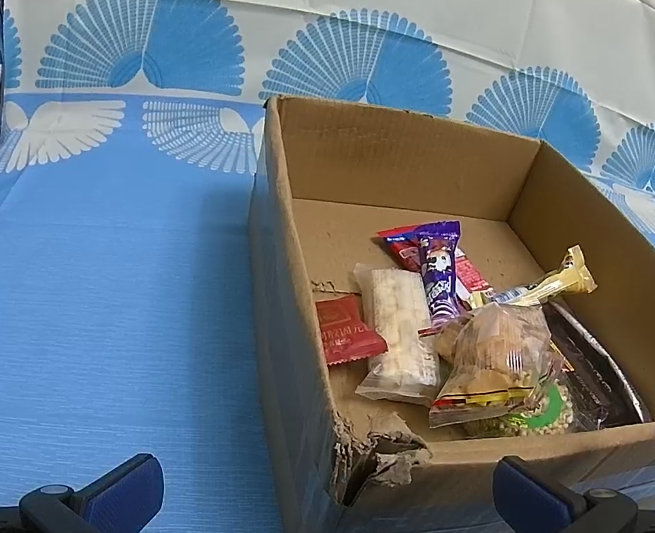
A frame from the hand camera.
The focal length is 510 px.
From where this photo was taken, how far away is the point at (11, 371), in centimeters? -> Maybe 29.0 cm.
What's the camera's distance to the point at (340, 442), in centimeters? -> I'd say 16.1 cm.
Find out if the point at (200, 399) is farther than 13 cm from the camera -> Yes.
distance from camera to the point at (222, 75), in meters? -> 0.618 m.
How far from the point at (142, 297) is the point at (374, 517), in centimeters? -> About 26.5 cm, straight-line.
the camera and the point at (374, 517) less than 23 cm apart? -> Yes.
